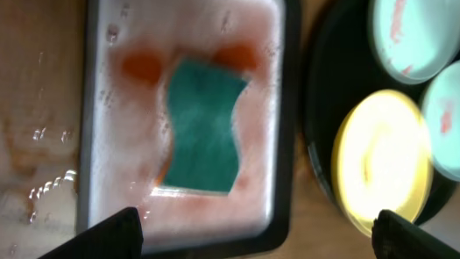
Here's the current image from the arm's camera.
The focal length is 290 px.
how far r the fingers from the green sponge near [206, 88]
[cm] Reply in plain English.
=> The gap between the jaw tips and the green sponge is about 20.2 centimeters.
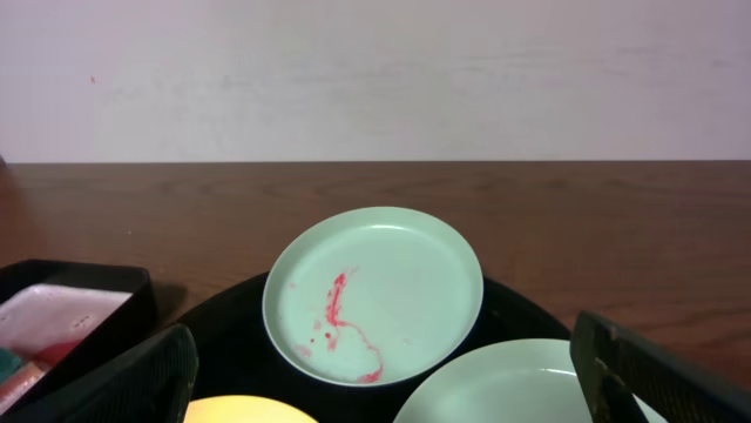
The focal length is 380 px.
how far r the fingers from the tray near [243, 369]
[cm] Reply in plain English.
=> The gap between the jaw tips and the tray near [243, 369] is about 23.5 centimeters.
